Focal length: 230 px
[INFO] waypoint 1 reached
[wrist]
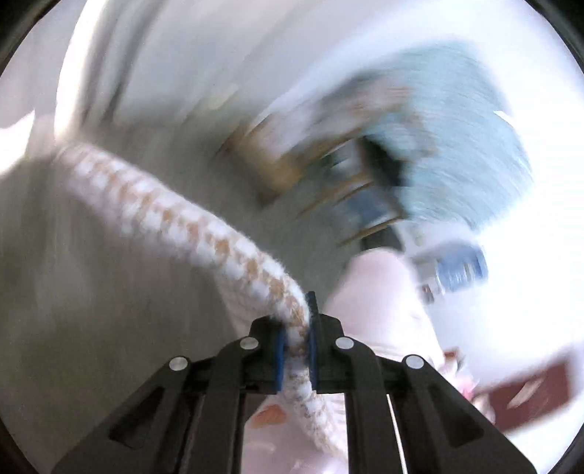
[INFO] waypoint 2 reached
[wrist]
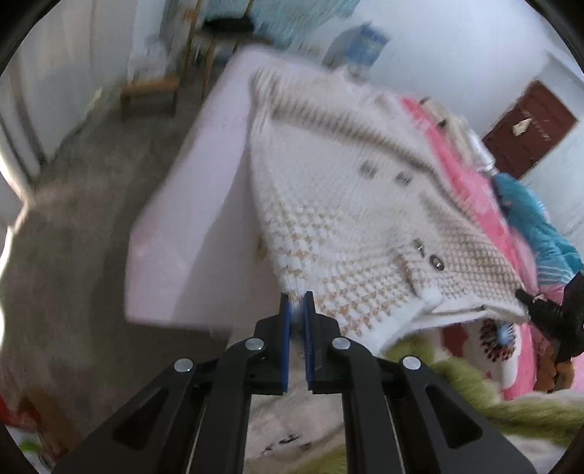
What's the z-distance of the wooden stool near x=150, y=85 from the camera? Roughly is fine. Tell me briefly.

The camera is 69 centimetres from the wooden stool near x=150, y=85.

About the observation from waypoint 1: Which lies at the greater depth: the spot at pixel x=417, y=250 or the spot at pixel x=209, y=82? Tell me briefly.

That would be the spot at pixel x=417, y=250.

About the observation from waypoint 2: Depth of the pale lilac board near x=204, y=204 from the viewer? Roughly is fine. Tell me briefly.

23 centimetres, roughly.

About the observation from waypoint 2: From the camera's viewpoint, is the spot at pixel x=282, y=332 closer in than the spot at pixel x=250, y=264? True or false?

True

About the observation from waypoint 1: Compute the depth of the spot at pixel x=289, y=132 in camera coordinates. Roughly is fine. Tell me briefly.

98 centimetres or so.

